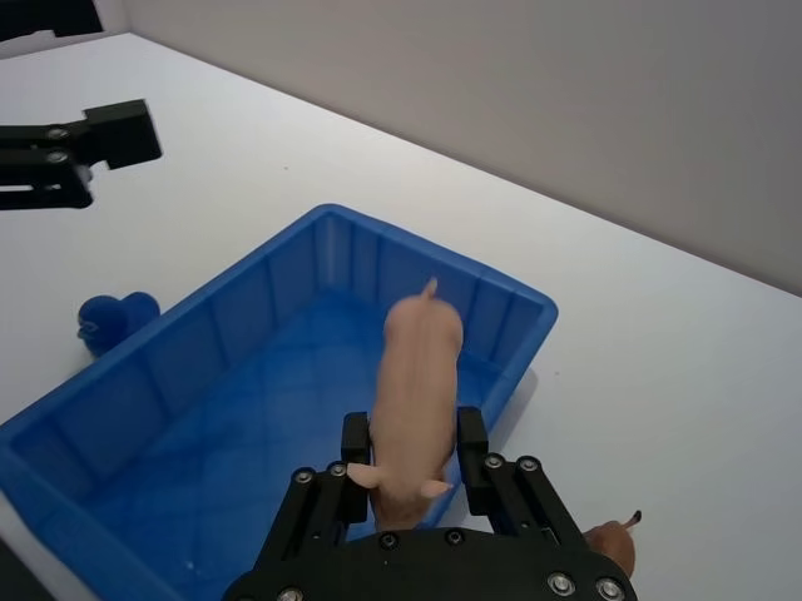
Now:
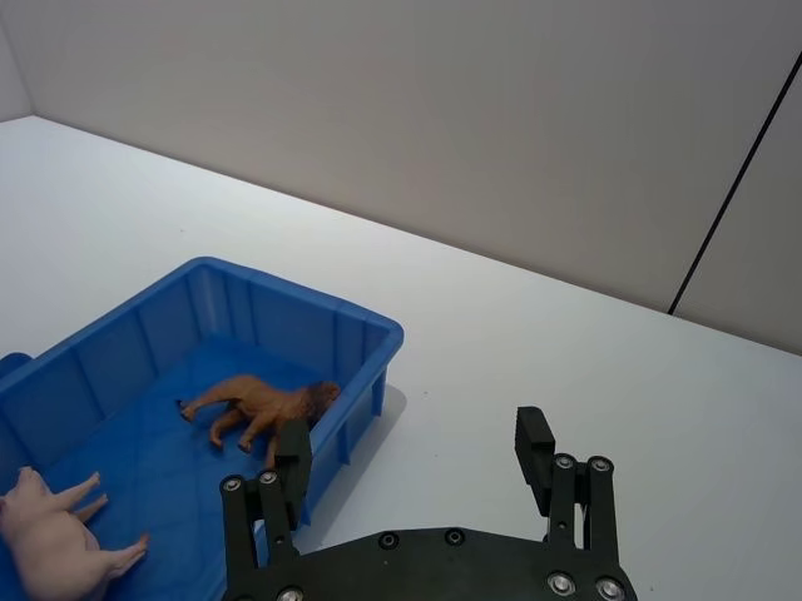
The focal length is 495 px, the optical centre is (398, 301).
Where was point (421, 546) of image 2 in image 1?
on the gripper
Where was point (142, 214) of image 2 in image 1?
[246, 148]
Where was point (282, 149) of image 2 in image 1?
[394, 84]
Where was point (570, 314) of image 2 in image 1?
[714, 296]
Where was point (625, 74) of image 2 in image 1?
out of view
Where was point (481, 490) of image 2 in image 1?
[627, 489]
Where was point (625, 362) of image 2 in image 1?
[782, 358]
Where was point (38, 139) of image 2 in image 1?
[138, 61]
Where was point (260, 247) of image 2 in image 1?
[369, 192]
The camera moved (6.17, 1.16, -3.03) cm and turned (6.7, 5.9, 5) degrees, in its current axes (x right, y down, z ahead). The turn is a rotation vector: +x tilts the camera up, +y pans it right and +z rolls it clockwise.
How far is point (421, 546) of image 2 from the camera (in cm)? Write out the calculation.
In image 1: it moves with the camera, so can't triangulate
Depth ≈ 10.9 cm
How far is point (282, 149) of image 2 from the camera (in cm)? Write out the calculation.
In image 1: (394, 84)
Lens distortion: small
Without the rotation = (394, 84) rotated by (-6.7, -5.9, -5) degrees = (328, 152)
Disparity in x = 328 − 282 = 46 px
Pixels from centre = 328 − 398 = -70 px
Depth = (focal length × move right − pixels from centre × move ahead) / disparity = (495 × 6.17 − (-70) × (-3.03)) / 46 = (3054.15 − 212.1) / 46 = 2842.05 / 46 = 61.8 cm
